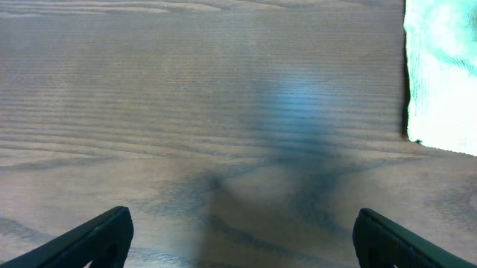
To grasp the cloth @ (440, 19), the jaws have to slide right.
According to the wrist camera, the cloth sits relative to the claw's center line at 2.7 in up.
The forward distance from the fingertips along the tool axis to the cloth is 8.3 in.
